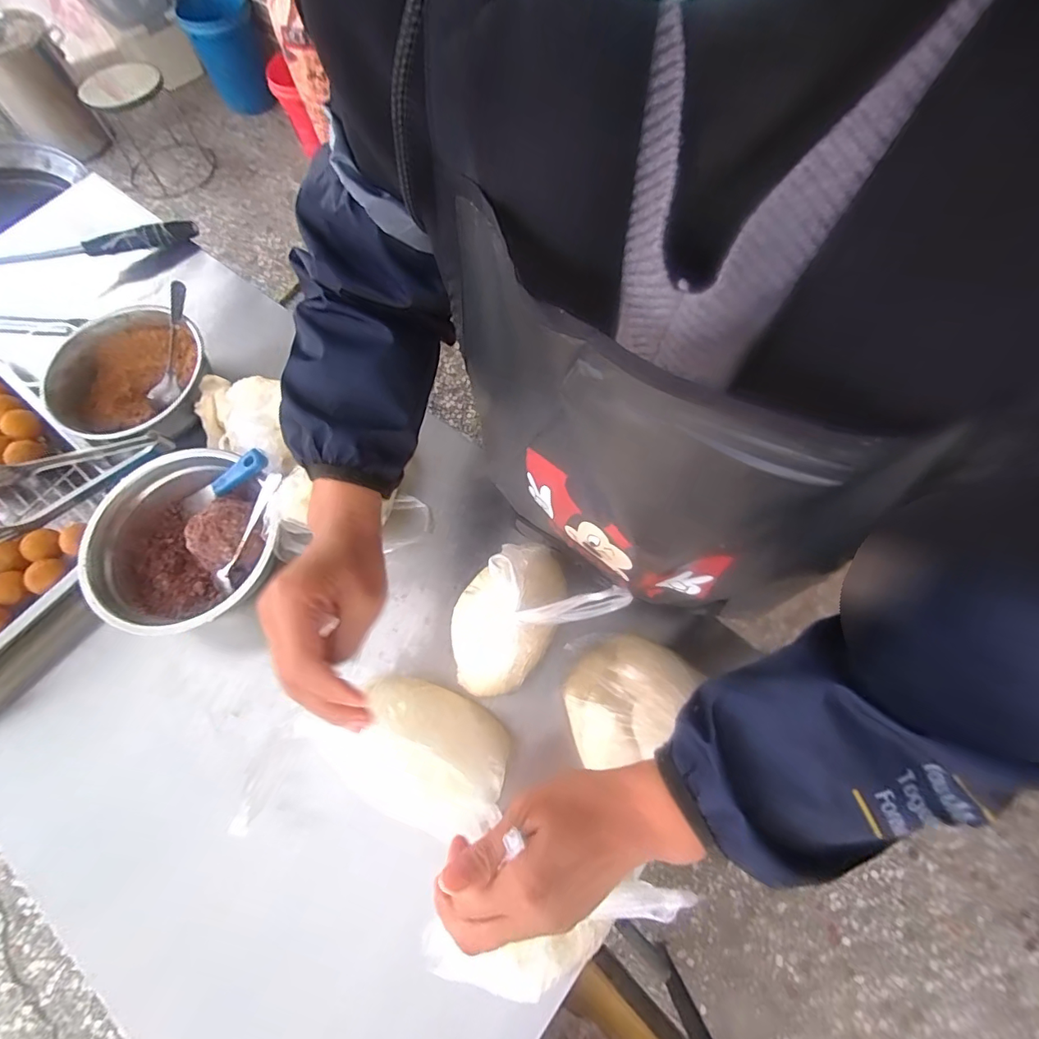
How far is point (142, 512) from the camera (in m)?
0.485
